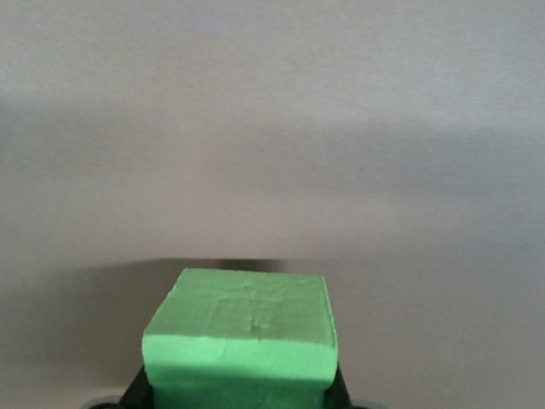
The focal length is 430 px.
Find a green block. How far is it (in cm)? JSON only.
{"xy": [240, 344], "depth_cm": 12.6}
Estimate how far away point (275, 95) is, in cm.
18.9
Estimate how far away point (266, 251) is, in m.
0.21
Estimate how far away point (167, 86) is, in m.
0.18
